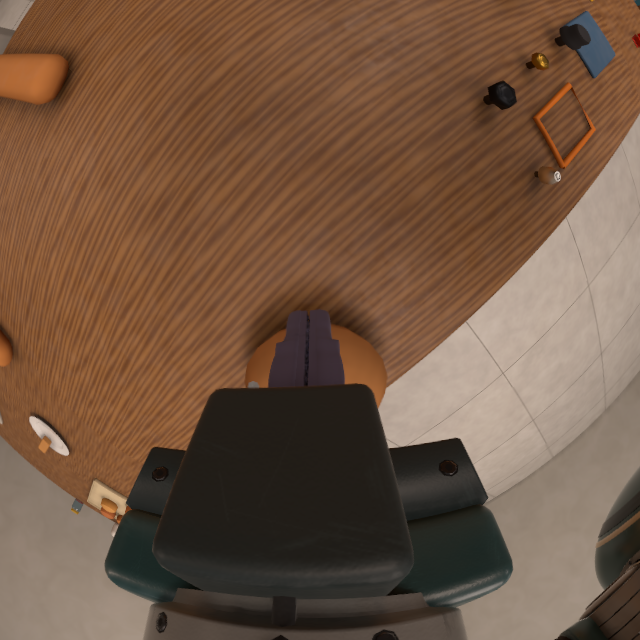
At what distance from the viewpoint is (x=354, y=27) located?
282 mm

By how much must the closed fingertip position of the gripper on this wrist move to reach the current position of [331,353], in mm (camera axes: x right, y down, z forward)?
(11, 13, -49)

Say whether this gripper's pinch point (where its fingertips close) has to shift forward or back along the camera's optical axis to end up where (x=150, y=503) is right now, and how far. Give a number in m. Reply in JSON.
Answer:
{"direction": "back", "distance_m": 0.124}

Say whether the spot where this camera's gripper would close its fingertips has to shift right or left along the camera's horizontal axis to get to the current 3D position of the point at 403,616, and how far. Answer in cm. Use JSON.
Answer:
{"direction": "right", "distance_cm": 1.8}

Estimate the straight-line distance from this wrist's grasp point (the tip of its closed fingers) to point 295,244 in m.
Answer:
0.331

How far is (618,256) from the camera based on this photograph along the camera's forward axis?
1281 mm

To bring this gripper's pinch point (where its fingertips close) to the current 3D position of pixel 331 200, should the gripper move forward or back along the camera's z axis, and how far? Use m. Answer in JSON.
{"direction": "forward", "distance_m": 0.267}

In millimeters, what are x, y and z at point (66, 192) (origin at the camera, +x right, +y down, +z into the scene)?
(-551, -277, 383)

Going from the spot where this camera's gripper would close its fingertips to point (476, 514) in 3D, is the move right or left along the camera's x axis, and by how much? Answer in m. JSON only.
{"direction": "right", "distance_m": 0.037}

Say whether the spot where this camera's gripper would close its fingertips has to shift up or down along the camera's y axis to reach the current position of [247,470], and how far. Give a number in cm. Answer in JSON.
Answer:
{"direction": "down", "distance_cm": 1.9}

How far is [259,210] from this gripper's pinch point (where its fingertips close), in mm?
343

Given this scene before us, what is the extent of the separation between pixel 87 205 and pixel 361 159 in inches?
21.74

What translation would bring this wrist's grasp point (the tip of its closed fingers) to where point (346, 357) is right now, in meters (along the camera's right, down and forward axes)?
(0.048, 0.058, 0.272)

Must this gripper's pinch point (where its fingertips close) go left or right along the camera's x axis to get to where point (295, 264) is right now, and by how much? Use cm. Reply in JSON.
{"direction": "left", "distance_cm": 3.7}

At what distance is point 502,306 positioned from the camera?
4.852ft

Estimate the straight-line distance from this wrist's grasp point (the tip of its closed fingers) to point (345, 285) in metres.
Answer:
0.349

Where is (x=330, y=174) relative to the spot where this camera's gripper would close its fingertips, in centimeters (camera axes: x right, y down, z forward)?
(2.4, -24.0, 24.6)

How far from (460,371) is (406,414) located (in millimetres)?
494

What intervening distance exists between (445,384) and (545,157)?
1.628 metres

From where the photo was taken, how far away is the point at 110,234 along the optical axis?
43.9 centimetres
